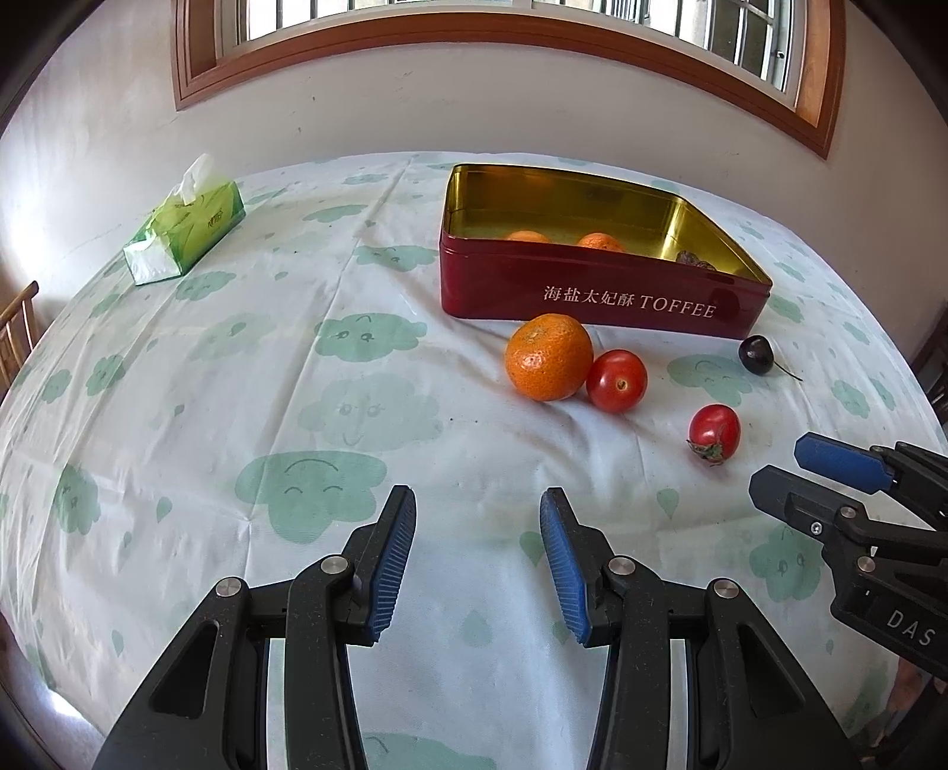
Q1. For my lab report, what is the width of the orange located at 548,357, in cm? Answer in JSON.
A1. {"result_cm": 4.2}

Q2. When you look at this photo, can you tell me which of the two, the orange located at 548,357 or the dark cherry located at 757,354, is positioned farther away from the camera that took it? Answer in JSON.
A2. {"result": "dark cherry"}

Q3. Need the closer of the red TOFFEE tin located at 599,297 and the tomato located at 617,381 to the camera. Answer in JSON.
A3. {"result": "tomato"}

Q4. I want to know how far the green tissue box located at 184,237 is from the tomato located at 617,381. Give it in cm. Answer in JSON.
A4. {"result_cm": 39.3}

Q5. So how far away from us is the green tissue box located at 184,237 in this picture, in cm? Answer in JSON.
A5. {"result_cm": 24.5}

